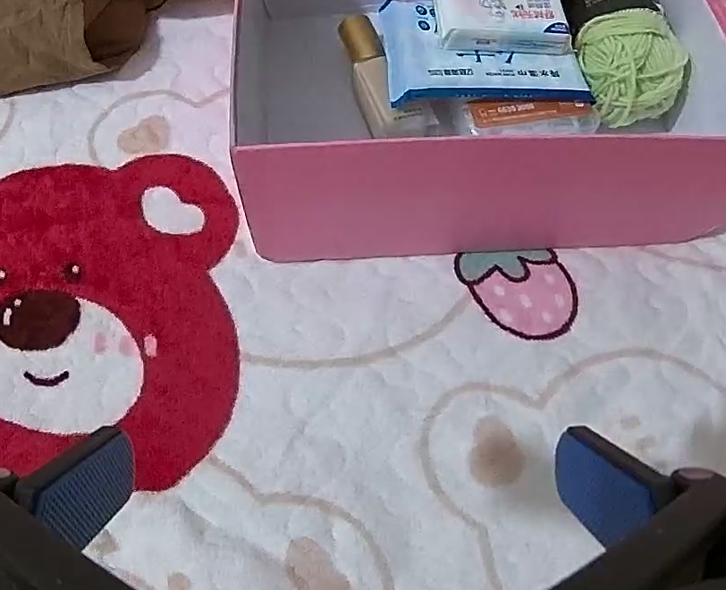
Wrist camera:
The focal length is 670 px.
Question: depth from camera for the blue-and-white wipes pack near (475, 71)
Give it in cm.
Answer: 36.6 cm

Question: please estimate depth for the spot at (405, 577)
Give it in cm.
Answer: 29.5 cm

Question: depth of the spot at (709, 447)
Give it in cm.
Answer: 32.3 cm

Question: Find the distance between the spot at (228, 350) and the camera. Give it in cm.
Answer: 34.5 cm

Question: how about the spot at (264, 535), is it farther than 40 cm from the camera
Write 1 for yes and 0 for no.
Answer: 0

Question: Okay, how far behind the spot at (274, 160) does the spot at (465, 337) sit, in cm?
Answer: 7.3 cm

